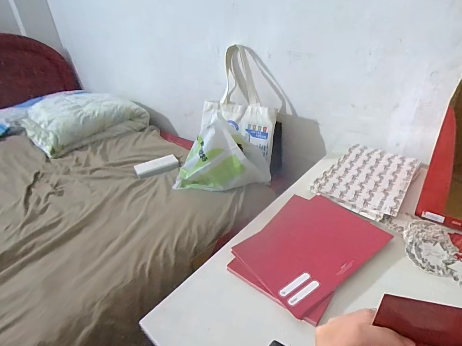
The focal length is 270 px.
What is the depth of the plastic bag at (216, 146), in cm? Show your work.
Opposite edges: (176, 177), (271, 177)
True size ≈ 31.5 cm
Apparent size = 271 - 176 = 95 px
Depth = focal length · true size / apparent size = 270 · 31.5 / 95 = 89.5 cm
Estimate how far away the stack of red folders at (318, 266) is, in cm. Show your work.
Opposite edges: (343, 207), (266, 294)
True size ≈ 22.5 cm
Apparent size = √((343 - 266)² + (294 - 207)²) = 116 px
Depth = focal length · true size / apparent size = 270 · 22.5 / 116 = 52.4 cm
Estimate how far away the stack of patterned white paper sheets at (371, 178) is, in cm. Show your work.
Opposite edges: (316, 176), (397, 214)
True size ≈ 23.0 cm
Apparent size = √((397 - 316)² + (214 - 176)²) = 89 px
Depth = focal length · true size / apparent size = 270 · 23.0 / 89 = 69.8 cm
